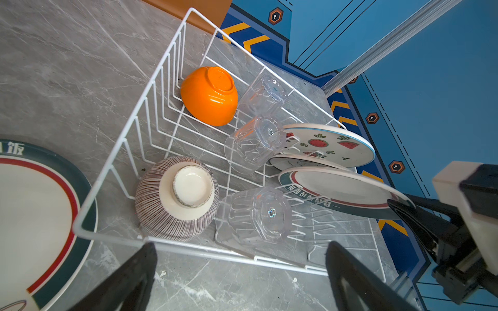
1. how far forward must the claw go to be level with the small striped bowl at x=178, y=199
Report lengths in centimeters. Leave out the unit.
9.6
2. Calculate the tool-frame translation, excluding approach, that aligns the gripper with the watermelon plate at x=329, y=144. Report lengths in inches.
6.3 right / 1.6 down
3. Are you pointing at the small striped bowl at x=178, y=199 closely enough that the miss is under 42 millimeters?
no
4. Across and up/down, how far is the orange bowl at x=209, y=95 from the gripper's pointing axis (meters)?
0.055 left / 0.035 up
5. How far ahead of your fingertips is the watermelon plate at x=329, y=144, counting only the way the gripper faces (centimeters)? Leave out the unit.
22.4
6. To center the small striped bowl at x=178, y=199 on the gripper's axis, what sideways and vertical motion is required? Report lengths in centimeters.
7.2 left / 4.7 down
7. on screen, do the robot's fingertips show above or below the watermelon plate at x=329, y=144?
below
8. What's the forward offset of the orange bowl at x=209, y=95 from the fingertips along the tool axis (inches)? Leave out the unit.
10.0
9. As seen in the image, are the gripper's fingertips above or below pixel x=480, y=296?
above
